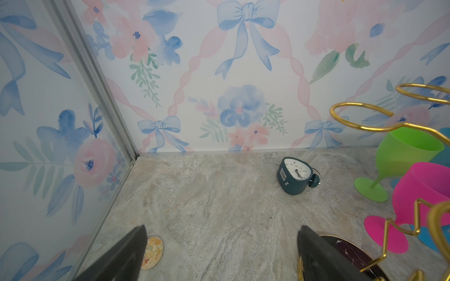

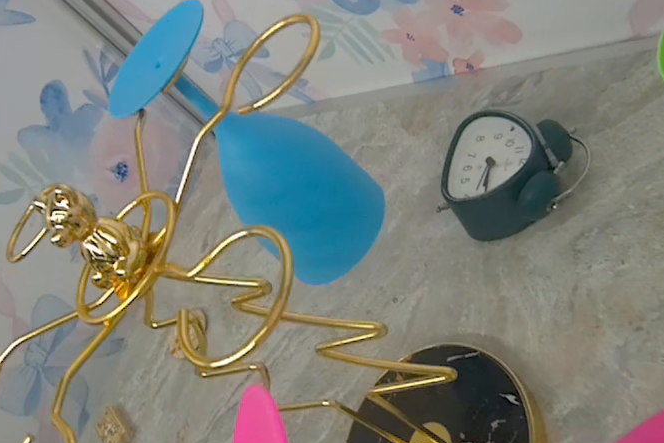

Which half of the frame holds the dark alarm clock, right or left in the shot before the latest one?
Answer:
right
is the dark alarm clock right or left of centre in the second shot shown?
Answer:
right
